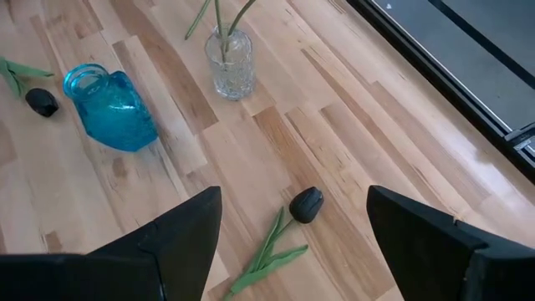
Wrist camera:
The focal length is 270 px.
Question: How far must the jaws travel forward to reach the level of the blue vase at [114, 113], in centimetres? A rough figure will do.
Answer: Roughly 20 centimetres ahead of the tips.

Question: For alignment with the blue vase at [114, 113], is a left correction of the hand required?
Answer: Yes.

